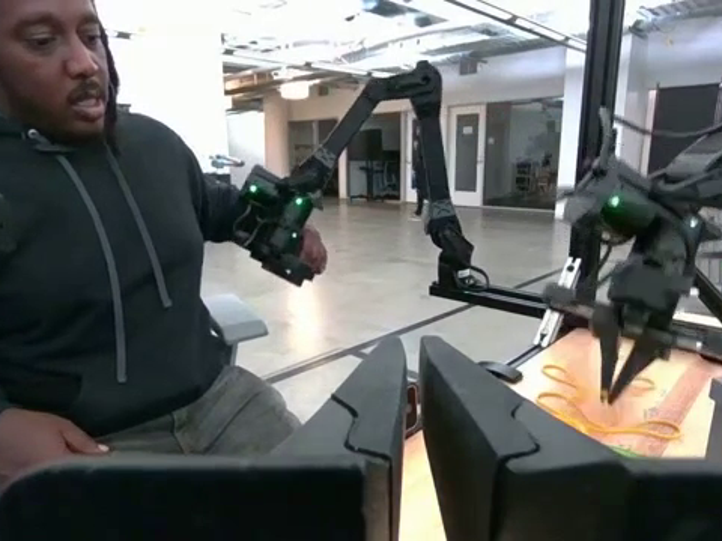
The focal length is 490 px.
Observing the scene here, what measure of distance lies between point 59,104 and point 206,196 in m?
0.218

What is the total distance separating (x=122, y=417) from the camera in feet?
1.810

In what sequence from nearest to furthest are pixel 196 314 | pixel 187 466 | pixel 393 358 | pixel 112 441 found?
pixel 187 466
pixel 393 358
pixel 112 441
pixel 196 314

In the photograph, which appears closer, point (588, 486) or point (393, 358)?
point (588, 486)

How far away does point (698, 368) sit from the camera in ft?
1.964

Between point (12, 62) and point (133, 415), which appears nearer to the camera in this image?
point (12, 62)

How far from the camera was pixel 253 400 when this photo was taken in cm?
66.0

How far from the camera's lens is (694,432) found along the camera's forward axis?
0.464 metres

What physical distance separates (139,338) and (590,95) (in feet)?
2.203

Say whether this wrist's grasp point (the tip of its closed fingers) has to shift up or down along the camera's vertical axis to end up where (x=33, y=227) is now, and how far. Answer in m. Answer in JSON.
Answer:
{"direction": "up", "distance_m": 0.063}

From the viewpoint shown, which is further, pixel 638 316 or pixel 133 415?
pixel 133 415

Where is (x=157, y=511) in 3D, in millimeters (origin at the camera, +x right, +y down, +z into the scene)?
(-14, 17, 34)

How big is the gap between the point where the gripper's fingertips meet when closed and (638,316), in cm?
42.9

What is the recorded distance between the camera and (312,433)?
0.207ft

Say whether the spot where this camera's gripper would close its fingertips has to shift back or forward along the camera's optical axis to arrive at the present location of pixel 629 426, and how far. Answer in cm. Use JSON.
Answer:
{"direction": "forward", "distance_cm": 36.7}

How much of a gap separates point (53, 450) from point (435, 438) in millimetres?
491

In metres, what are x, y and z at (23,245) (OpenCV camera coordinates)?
(-0.341, -0.025, 0.486)

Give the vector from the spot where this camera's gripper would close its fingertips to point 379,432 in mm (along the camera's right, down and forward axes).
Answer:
(-9, 2, -46)

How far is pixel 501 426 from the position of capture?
0.064m

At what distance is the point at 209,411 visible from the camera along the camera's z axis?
2.050 ft

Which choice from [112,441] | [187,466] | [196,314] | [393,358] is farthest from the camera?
[196,314]

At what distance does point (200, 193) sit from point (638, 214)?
0.536m

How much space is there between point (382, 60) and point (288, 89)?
1017mm

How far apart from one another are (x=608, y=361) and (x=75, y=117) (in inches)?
23.73

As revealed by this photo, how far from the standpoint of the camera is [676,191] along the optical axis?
0.462m

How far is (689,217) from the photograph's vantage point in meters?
0.478

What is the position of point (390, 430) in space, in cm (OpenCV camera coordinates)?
(0.4, 2.1, 6.4)
